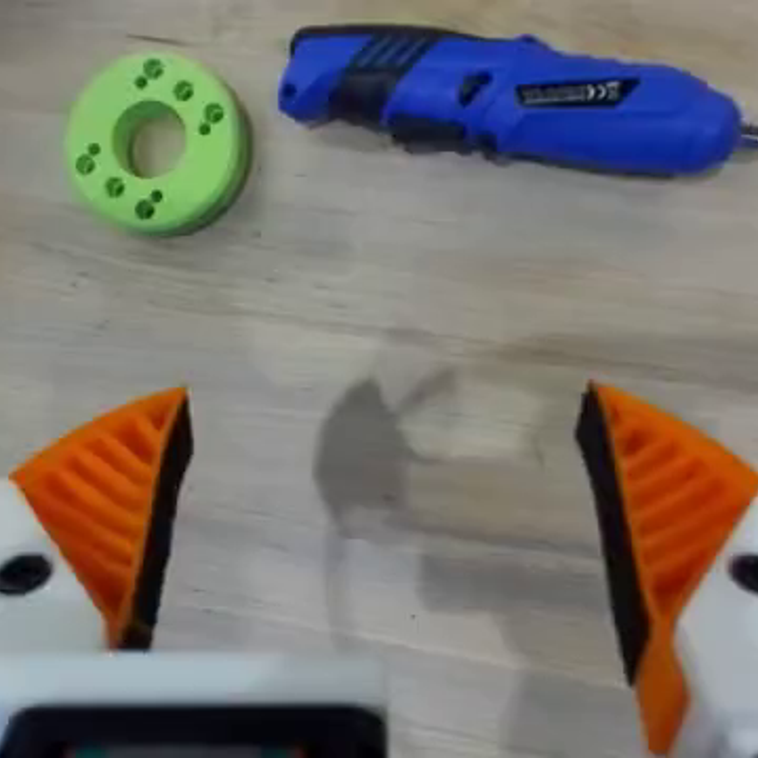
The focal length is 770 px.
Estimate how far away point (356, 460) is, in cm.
37.8
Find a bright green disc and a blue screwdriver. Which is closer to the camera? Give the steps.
Bright green disc: at (156, 144), depth ~ 39.1 cm
Blue screwdriver: at (516, 104), depth ~ 33.0 cm
Compare the depths: 33.0 < 39.1
Answer: blue screwdriver
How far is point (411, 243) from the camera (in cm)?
37.7
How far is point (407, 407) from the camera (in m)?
0.376
